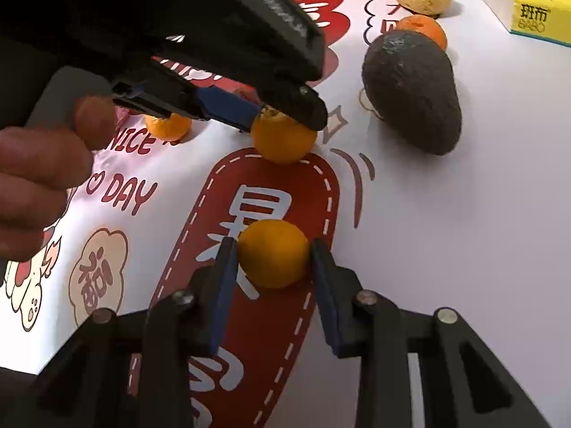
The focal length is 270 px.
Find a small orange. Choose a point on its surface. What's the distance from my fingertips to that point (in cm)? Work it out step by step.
Where the fingertips would meet: pixel (275, 249), depth ~ 12.9 cm
Small orange: pixel (273, 253), depth ~ 10.9 cm
Ahead = object depth - fingertip depth = 10.9 - 12.9 = -2.0 cm
Right of the fingertips ~ -0.1 cm
Down from the fingertips ~ -0.4 cm
Total distance = sqrt(ahead**2 + right**2 + down**2) = sqrt((-2.0)**2 + (-0.1)**2 + (-0.4)**2) = 2.0 cm
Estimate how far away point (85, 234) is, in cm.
20.4
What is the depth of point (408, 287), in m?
0.108
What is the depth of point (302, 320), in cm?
11.6
